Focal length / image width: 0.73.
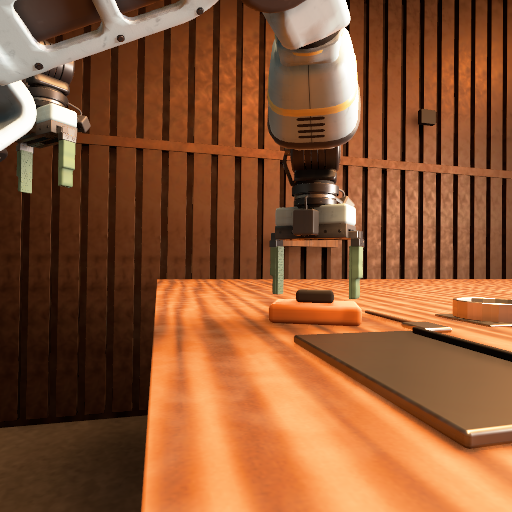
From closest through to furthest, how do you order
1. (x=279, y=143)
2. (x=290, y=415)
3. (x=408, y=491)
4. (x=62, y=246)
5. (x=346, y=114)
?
(x=408, y=491), (x=290, y=415), (x=346, y=114), (x=279, y=143), (x=62, y=246)

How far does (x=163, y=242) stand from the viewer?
2351 mm

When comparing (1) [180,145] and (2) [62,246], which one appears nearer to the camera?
(2) [62,246]

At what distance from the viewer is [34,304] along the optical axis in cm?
213.4

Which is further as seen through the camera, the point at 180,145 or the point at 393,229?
the point at 393,229

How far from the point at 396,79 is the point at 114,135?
1.990 meters

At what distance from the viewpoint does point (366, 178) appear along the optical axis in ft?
8.789

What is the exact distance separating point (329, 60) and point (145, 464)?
1.252 feet

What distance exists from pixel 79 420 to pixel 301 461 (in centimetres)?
245.6

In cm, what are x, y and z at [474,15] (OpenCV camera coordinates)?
(167.9, -184.8, 291.3)

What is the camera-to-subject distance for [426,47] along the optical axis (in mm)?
2792

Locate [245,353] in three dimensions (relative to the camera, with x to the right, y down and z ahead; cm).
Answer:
(-1.1, 10.1, 39.3)

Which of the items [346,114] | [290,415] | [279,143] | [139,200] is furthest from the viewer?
[139,200]

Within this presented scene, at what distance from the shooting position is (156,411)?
0.241m

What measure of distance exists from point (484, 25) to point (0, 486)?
13.646 feet

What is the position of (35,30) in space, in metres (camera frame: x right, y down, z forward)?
(-0.158, -0.162, 0.272)

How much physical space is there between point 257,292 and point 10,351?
1721 millimetres

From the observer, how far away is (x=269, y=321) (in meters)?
0.602

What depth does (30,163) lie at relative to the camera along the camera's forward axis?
0.689 metres

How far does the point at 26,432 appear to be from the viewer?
6.802 ft

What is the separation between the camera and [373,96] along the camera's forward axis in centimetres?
267.9

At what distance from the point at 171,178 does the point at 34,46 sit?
211.3 centimetres
